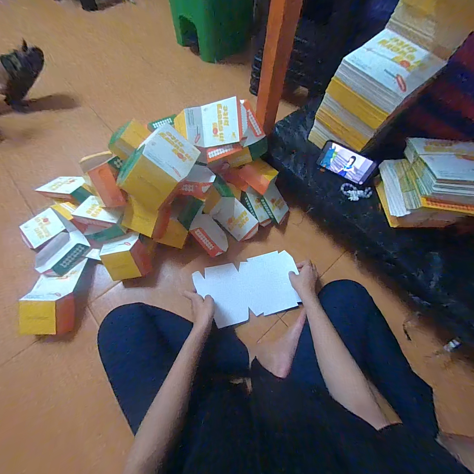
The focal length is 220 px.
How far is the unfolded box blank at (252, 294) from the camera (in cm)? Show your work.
Edge pixels: (197, 292), (297, 268)
Physical span ≈ 31.2 cm
Span in the image = √((297 − 197)² + (292 − 268)²) = 103 px
Depth = focal length × physical span / span in the image = 220 × 31.2 / 103 = 66.6 cm
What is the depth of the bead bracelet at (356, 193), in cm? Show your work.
Edge pixels: (340, 188), (372, 194)
Physical span ≈ 9.7 cm
Span in the image = √((372 − 340)² + (194 − 188)²) = 33 px
Depth = focal length × physical span / span in the image = 220 × 9.7 / 33 = 64.7 cm
